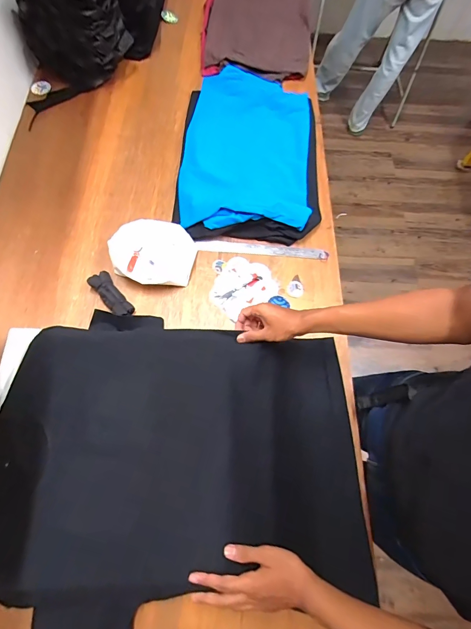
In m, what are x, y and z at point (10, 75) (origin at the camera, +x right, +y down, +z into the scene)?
(-0.630, -0.667, 0.906)

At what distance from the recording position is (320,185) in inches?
36.71

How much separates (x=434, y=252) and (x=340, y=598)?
1.824 m

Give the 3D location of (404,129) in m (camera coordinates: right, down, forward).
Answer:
(1.129, -1.231, 2.204)

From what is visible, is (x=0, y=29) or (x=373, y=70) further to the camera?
(x=373, y=70)

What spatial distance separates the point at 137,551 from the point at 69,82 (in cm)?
125.9

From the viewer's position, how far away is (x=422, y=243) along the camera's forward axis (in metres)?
1.841

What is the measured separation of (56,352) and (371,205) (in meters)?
1.876

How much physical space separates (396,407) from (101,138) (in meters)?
0.995

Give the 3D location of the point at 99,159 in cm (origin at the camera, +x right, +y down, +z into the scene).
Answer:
(-37.5, -42.6, 89.8)

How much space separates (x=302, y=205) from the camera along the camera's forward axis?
2.796ft

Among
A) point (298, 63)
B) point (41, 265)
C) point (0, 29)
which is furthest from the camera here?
point (298, 63)

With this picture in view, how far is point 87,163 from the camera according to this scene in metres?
0.895

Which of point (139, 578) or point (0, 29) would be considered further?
point (0, 29)

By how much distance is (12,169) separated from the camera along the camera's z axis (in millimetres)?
894

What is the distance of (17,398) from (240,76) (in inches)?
39.63

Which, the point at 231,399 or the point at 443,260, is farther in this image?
the point at 443,260

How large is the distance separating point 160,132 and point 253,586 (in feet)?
3.504

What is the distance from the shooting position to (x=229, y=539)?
1.726ft

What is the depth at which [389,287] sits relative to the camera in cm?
172.8

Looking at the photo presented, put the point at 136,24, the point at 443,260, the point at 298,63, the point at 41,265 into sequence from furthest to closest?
1. the point at 443,260
2. the point at 298,63
3. the point at 136,24
4. the point at 41,265

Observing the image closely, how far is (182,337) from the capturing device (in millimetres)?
643

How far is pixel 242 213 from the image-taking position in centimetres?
78.8
